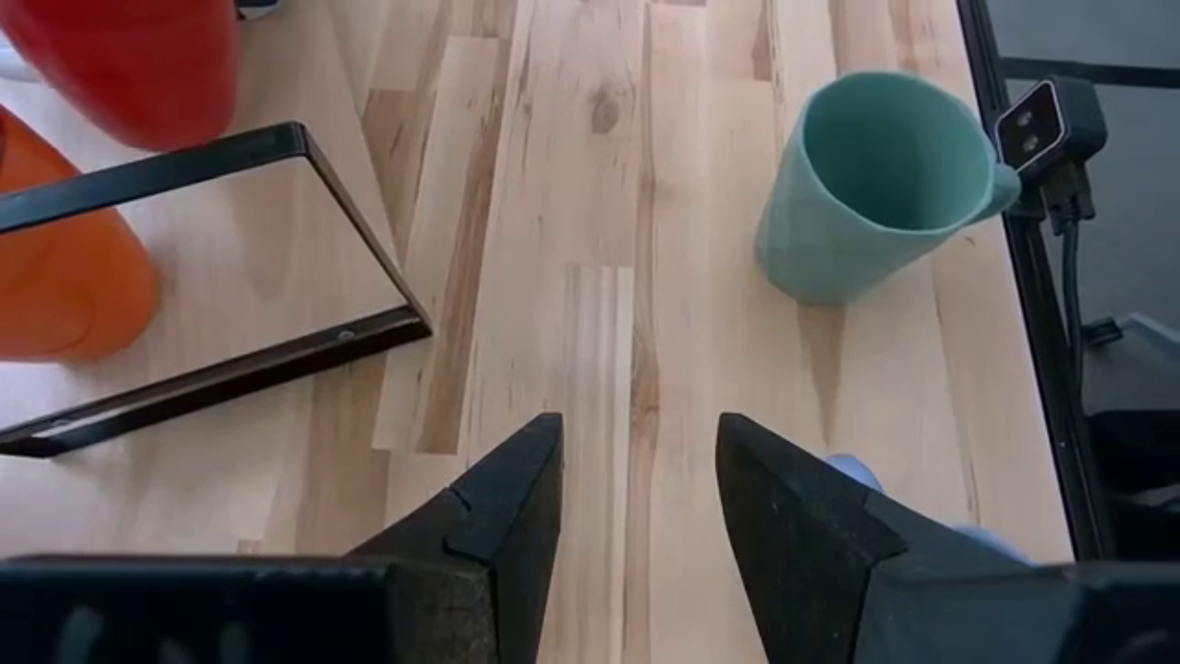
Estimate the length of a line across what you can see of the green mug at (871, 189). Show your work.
True size ≈ 8.7 cm
Edge pixels: (815, 95), (912, 258)
Apparent size = sqrt((912 - 815)^2 + (258 - 95)^2) = 190 px
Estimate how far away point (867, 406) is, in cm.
32.4
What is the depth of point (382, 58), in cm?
39.4
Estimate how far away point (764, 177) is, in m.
0.373
